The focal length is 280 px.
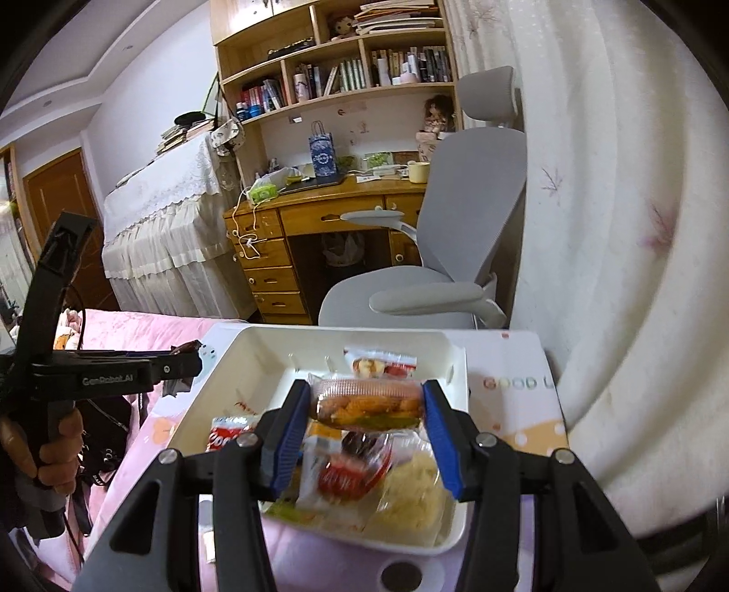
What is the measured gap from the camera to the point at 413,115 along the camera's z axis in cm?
121.3

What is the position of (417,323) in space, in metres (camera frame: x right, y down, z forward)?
(0.144, 0.026, 0.776)

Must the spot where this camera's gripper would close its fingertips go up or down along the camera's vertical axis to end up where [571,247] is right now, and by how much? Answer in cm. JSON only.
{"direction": "up", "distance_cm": 13.5}

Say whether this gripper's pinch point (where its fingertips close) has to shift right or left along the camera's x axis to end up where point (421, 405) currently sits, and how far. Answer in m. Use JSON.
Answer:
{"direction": "right", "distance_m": 0.022}

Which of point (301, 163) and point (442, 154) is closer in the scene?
point (442, 154)

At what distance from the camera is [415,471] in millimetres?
216

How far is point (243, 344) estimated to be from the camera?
388 millimetres

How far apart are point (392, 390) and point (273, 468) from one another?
6.1 cm

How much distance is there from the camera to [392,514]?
0.645ft

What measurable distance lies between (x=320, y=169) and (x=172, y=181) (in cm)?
90.9

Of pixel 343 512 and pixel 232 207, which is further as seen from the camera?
pixel 232 207

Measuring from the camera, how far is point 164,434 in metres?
0.345

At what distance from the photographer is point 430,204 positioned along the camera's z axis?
841 mm

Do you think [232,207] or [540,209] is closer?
[540,209]

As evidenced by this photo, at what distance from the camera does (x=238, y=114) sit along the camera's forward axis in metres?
1.133

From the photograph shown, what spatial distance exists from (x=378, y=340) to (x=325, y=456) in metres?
0.166

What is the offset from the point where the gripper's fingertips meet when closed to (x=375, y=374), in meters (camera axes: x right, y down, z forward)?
(0.011, 0.034, 0.191)

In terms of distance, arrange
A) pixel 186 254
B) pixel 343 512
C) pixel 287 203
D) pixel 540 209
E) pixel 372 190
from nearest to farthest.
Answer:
pixel 343 512
pixel 540 209
pixel 372 190
pixel 287 203
pixel 186 254

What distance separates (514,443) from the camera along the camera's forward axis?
27.6 cm

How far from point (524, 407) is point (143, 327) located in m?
1.218

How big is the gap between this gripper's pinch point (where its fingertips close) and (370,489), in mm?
150

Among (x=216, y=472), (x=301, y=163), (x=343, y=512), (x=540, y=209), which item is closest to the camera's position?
(x=216, y=472)

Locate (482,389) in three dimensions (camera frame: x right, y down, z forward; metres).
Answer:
(0.161, 0.104, 0.351)

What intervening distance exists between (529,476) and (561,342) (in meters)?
0.418

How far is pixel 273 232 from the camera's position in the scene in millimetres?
1245

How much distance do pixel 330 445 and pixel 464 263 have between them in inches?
22.10

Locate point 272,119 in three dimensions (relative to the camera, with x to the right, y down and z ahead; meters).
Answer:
(-0.573, -1.190, 1.340)
